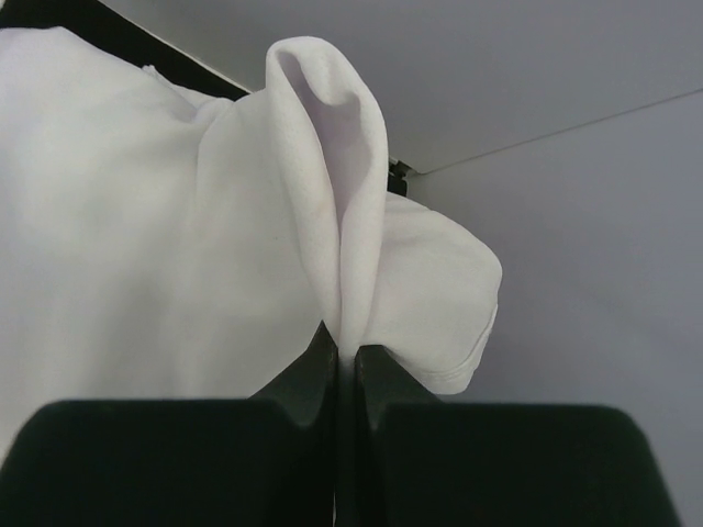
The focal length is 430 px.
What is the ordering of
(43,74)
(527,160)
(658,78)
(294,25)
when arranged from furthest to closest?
(527,160), (294,25), (658,78), (43,74)

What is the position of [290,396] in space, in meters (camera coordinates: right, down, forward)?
(-0.011, 0.024, 0.080)

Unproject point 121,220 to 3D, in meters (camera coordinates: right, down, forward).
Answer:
(-0.097, -0.020, 0.180)

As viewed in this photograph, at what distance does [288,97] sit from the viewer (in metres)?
0.113

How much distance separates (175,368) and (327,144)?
12.4cm

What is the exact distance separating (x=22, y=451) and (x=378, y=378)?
0.217ft

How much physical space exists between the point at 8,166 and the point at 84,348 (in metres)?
0.074

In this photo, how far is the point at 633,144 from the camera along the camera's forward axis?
0.704ft

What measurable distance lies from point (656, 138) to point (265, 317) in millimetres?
204

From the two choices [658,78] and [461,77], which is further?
[461,77]

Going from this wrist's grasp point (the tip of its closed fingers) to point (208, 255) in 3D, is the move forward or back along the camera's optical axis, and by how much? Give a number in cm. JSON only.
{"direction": "forward", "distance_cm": 4.6}

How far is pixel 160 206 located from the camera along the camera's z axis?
18.9 cm

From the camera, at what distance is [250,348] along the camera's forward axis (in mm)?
191

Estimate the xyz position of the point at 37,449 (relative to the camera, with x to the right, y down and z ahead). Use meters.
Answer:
(-0.023, 0.013, 0.031)

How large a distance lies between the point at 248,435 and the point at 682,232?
0.214 m

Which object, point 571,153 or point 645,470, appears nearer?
point 645,470

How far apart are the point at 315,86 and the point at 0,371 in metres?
0.147

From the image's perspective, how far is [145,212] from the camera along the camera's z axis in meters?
0.186

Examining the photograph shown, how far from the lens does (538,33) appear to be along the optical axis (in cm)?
18.9

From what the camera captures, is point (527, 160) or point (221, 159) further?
point (527, 160)

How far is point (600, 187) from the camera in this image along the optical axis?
0.221m

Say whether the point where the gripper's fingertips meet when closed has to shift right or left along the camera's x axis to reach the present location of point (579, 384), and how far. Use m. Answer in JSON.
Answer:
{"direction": "right", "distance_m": 0.106}

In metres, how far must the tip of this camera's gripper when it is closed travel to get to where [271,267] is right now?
0.060

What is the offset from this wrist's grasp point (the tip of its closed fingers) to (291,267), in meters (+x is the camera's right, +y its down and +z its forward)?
(-0.025, -0.020, 0.043)

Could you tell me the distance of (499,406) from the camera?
3.3 cm

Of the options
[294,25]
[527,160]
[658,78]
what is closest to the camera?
[658,78]

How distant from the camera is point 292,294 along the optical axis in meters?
0.191
